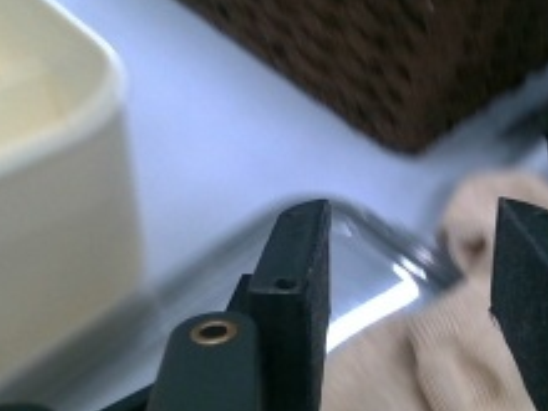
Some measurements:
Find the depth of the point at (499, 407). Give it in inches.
5.4 inches.
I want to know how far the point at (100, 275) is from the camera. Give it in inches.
6.5 inches.
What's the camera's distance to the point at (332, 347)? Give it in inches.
6.7 inches.
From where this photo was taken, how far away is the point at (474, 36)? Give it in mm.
199 millimetres.
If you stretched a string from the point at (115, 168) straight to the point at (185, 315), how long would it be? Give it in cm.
5.7 centimetres.
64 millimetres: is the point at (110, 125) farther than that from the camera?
Yes.
